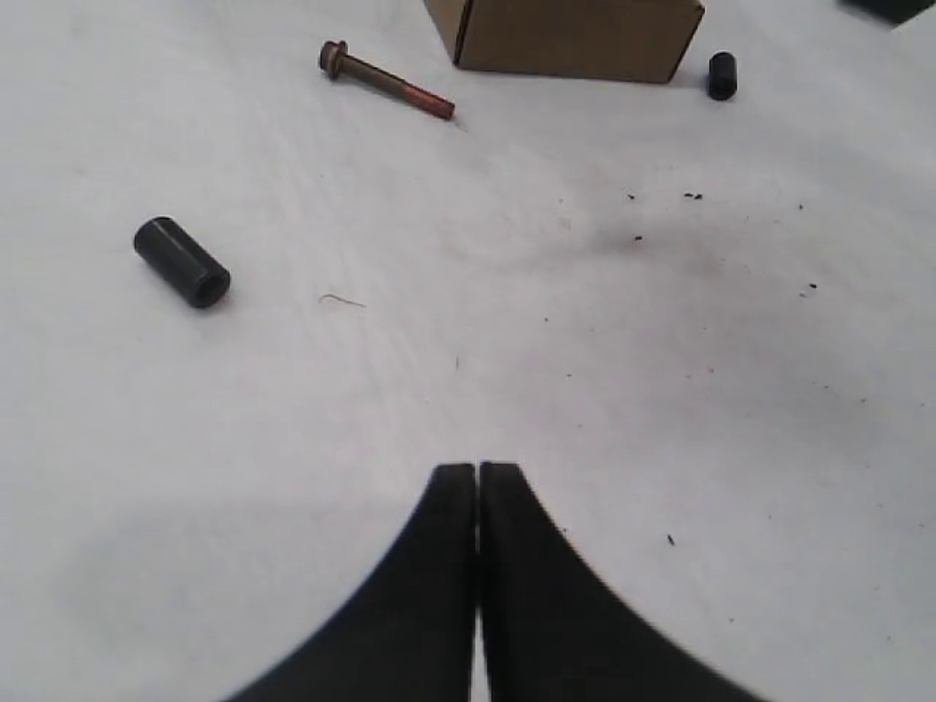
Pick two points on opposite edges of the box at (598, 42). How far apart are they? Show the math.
Real size ≈ 15.4 cm
Edge pixels: (442, 42), (691, 42)
Apparent size = 691 - 442 = 249 px
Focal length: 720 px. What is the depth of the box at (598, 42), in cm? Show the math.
Distance = focal length * real size / apparent size = 720 * 15.4 / 249 = 44.5 cm
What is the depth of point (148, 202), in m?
0.29
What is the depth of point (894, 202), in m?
0.44
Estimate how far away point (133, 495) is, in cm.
21.5
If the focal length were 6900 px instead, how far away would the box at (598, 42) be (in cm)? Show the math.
Distance = focal length * real size / apparent size = 6900 * 15.4 / 249 = 426.7 cm
